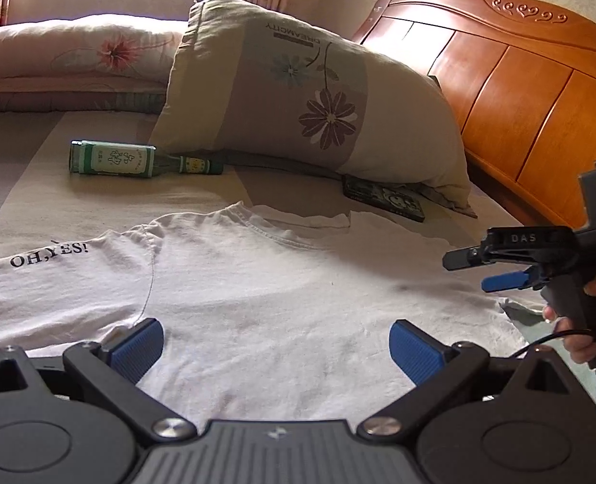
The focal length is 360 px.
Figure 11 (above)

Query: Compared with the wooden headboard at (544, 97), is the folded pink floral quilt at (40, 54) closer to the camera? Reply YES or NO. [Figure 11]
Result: YES
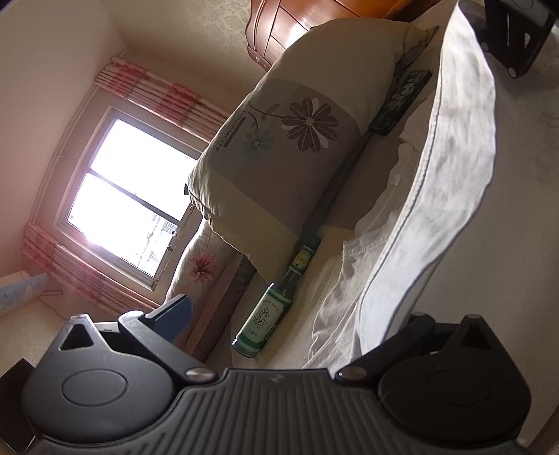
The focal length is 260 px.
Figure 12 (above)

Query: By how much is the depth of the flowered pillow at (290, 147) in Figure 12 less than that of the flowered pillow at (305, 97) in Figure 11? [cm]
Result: 12.7 cm
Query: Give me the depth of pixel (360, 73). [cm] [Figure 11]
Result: Approx. 62.3 cm
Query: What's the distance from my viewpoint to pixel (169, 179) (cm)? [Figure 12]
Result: Approx. 241.2 cm
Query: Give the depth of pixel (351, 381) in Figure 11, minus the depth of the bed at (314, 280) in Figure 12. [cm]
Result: -9.2 cm
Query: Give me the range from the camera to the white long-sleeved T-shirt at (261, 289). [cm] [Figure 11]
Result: Approx. 36.6 cm
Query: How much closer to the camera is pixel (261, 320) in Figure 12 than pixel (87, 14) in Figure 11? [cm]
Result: 125.0 cm
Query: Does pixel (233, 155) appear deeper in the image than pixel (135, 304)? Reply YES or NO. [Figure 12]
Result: NO
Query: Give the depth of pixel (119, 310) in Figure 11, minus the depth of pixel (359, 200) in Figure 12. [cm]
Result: -9.4 cm
